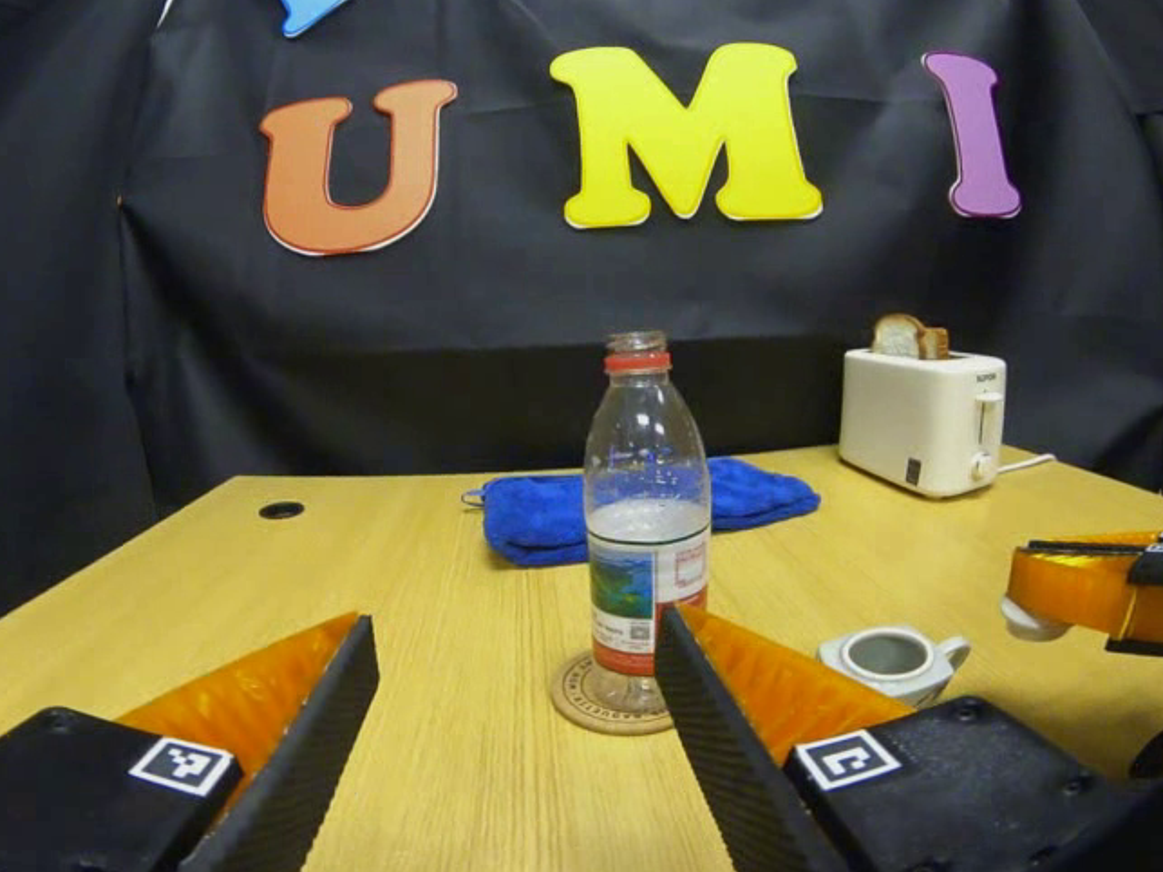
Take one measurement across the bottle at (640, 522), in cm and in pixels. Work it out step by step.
Actual size ~ 5.5 cm
Edges: (586, 522), (709, 522)
Size in pixels = 709 - 586 = 123 px
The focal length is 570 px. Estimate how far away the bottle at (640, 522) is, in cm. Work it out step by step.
Depth = focal length * actual size / size in pixels = 570 * 5.5 / 123 = 25.5 cm
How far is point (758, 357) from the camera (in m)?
0.686
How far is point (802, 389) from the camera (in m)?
0.699
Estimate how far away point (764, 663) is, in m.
0.107
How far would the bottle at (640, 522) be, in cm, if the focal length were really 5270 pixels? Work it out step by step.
Depth = focal length * actual size / size in pixels = 5270 * 5.5 / 123 = 235.7 cm
